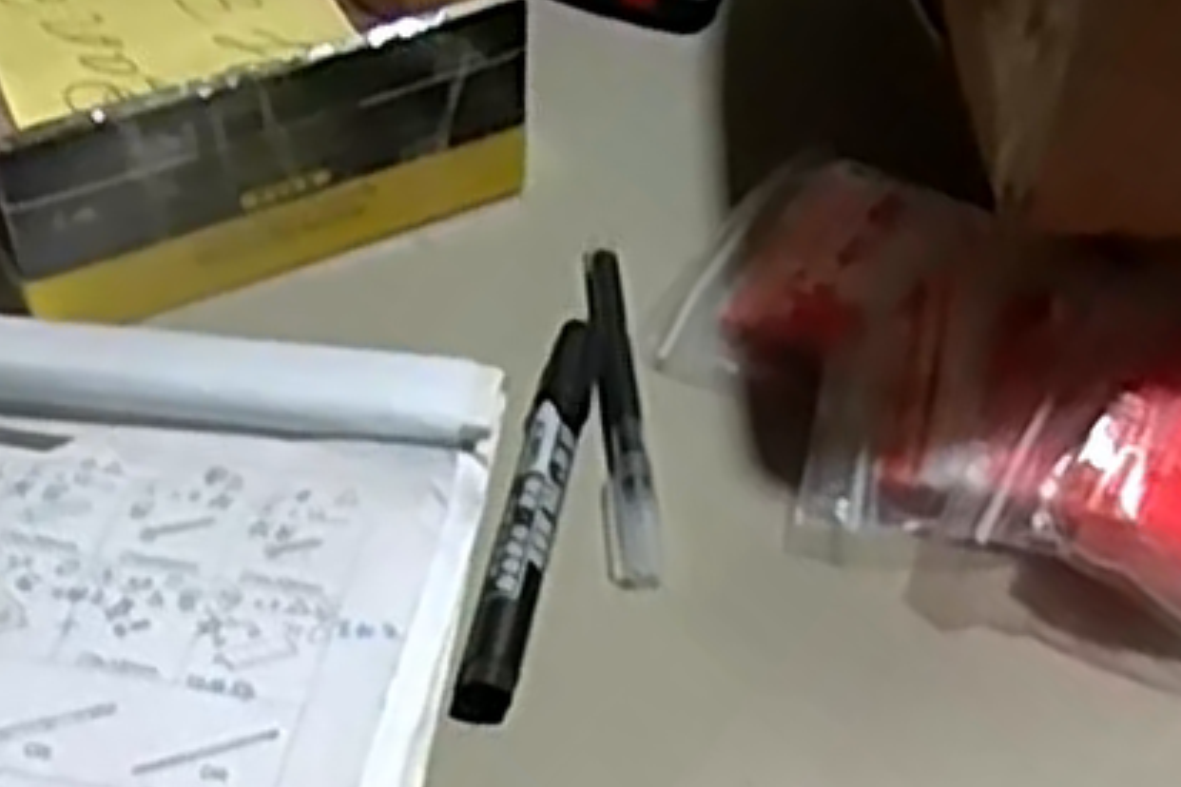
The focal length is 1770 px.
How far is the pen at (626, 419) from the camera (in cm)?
52.0
